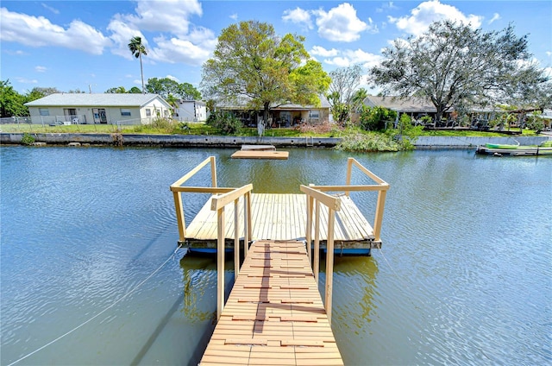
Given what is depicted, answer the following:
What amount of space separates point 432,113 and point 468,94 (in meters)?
6.47

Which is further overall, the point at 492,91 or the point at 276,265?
the point at 492,91

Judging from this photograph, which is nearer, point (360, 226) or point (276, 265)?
point (276, 265)

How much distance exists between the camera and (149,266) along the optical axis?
596cm

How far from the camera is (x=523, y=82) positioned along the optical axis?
28.7 m

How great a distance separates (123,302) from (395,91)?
36.3 m

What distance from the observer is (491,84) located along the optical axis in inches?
1178

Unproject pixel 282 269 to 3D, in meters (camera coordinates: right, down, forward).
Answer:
(0.12, 1.55, 4.61)

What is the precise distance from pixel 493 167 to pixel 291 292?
66.8ft

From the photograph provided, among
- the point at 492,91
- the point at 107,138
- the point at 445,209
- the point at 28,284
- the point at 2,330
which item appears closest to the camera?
the point at 2,330

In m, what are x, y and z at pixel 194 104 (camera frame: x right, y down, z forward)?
(-14.13, -13.53, 44.59)

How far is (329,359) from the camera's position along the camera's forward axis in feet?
9.01

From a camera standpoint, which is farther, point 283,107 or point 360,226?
point 283,107

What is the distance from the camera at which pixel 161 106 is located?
37031 millimetres

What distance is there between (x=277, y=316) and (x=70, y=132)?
31.0m

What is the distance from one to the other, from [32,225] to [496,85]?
41663mm

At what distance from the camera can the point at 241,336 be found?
10.1 ft

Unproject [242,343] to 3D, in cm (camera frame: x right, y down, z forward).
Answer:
(-38, 184, 296)

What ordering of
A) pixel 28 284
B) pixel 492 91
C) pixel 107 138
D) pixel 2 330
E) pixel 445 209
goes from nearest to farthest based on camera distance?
pixel 2 330 → pixel 28 284 → pixel 445 209 → pixel 107 138 → pixel 492 91

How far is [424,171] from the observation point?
1620 cm

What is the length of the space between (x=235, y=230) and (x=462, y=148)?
30390 millimetres

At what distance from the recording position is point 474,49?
28.7 m

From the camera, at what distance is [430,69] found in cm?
3028
